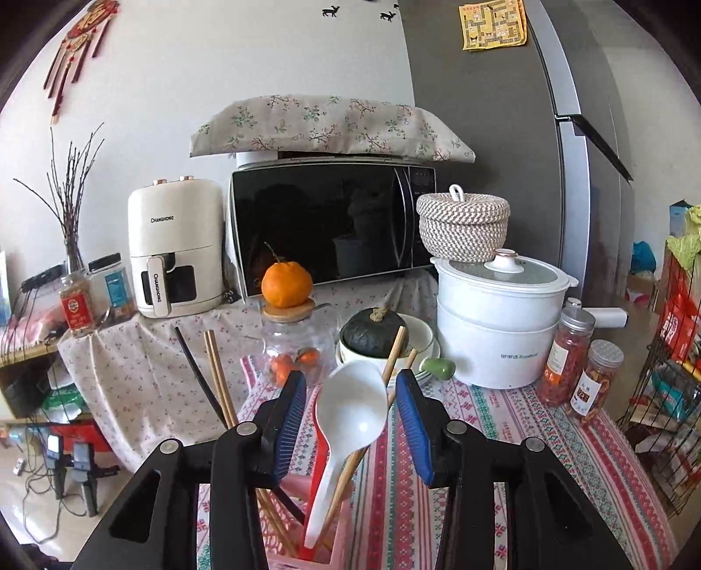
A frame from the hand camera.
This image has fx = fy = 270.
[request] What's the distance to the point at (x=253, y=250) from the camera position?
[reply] 0.459 metres
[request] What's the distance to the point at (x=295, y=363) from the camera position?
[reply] 0.447 metres
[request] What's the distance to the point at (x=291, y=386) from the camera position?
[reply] 0.104 metres
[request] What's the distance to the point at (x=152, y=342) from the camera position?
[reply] 0.464 metres
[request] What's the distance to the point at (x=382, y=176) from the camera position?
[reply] 0.509 metres
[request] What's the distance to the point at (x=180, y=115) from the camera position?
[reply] 0.519 metres
